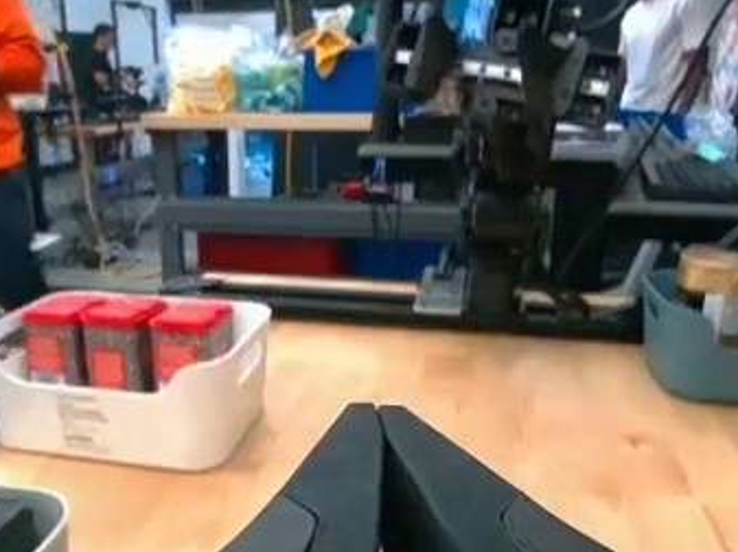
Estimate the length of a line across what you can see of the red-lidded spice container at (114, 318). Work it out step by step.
True size: about 4.9 cm
Edge pixels: (86, 345), (150, 345)
Size in pixels = 150 - 86 = 64 px
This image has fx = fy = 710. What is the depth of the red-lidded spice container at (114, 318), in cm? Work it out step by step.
Distance = focal length * true size / size in pixels = 710 * 4.9 / 64 = 54.4 cm
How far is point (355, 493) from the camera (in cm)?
7.5
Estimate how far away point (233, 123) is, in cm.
246.7
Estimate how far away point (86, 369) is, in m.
0.548
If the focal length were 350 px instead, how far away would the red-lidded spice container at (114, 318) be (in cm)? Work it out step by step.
Distance = focal length * true size / size in pixels = 350 * 4.9 / 64 = 26.8 cm
